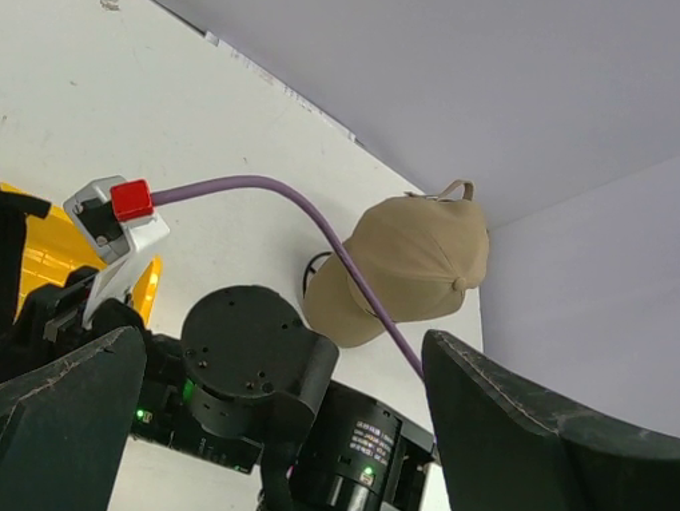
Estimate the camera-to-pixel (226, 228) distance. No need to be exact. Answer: 27 inches
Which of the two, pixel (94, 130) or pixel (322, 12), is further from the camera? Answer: Pixel (322, 12)
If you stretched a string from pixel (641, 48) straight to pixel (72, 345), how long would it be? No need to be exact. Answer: 34 inches
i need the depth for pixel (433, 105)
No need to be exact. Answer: 36 inches
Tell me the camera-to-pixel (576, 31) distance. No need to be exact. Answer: 31 inches
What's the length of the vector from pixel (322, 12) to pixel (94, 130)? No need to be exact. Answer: 15 inches
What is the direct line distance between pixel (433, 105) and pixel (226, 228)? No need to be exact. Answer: 17 inches
